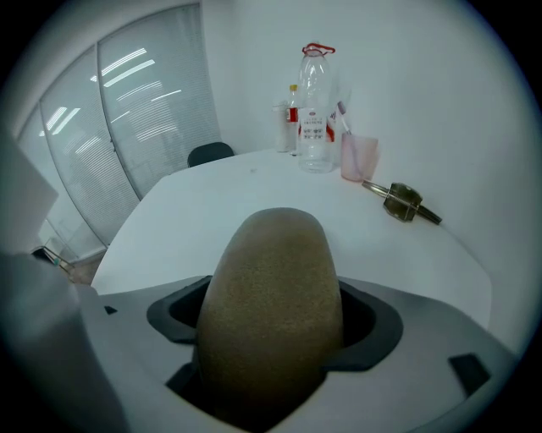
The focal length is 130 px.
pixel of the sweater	no sweater visible
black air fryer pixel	not in frame
greater camera distance (pixel (212,184), pixel (364,242))	pixel (212,184)
